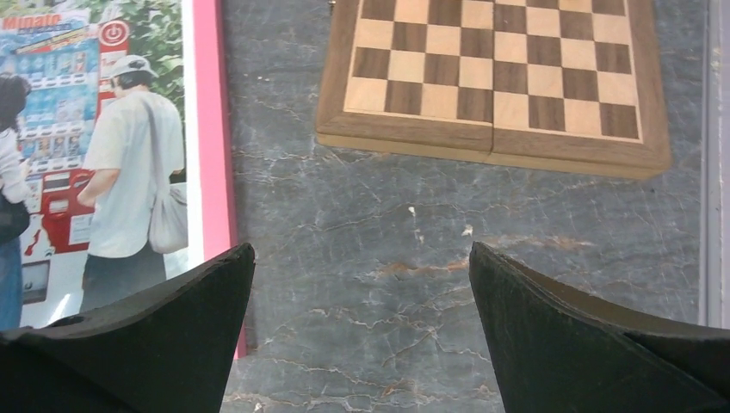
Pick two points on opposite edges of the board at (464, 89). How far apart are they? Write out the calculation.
Actual size ≈ 28.8 cm
Endpoints: (321, 89), (661, 89)
Size in pixels = 661 - 321 = 340 px
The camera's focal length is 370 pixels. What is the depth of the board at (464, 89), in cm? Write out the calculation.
Distance from the camera = focal length · actual size / size in pixels = 370 · 28.8 / 340 = 31.3 cm
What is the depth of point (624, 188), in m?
0.312
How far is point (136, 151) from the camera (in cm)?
31.0
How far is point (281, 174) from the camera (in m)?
0.314
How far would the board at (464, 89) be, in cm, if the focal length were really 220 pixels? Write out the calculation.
Distance from the camera = focal length · actual size / size in pixels = 220 · 28.8 / 340 = 18.6 cm
